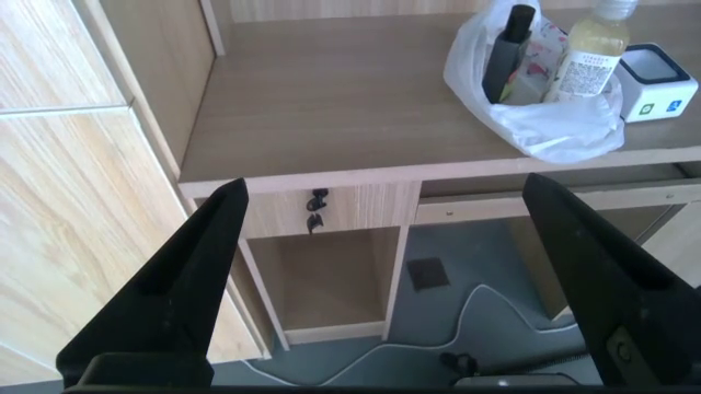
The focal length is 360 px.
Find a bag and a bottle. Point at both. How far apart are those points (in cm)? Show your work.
Bag: pixel (563, 132), depth ~ 42.4 cm
Bottle: pixel (599, 37), depth ~ 40.7 cm
Gap in the image plane ~ 11.0 cm
Depth gap = 42.4 - 40.7 = 1.7 cm
Distance = sqrt(gap in the image plane**2 + depth gap**2) = sqrt(11.0**2 + 1.7**2) = 11.1 cm
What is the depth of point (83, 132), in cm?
37.2
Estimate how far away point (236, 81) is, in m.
0.585
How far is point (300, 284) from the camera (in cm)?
96.6
